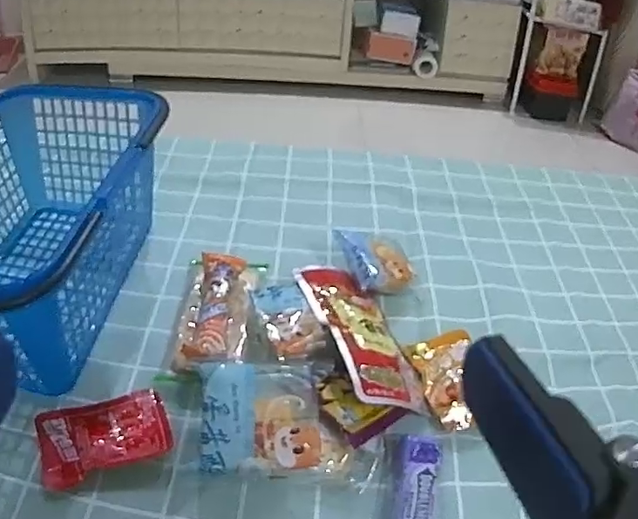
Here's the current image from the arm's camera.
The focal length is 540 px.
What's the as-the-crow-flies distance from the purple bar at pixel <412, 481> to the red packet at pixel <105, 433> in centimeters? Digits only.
19.9
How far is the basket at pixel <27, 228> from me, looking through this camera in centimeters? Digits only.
47.2
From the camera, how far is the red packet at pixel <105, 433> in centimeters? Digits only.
32.4
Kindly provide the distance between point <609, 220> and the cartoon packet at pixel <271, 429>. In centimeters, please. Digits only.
48.2
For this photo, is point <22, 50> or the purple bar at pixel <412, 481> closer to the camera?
purple bar at pixel <412, 481>
